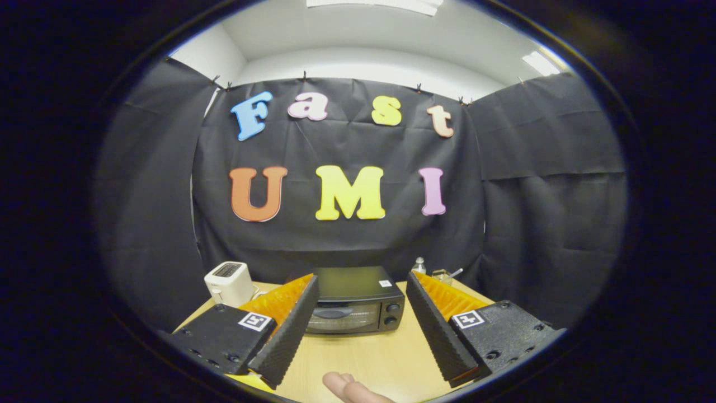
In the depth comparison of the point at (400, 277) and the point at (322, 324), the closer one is the point at (322, 324).
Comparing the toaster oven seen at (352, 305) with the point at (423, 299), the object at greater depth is the toaster oven seen at (352, 305).
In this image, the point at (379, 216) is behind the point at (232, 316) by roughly 0.875 meters.
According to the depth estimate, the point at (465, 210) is 1.036 meters from the camera.
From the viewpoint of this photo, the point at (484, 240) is 1.034 meters away.
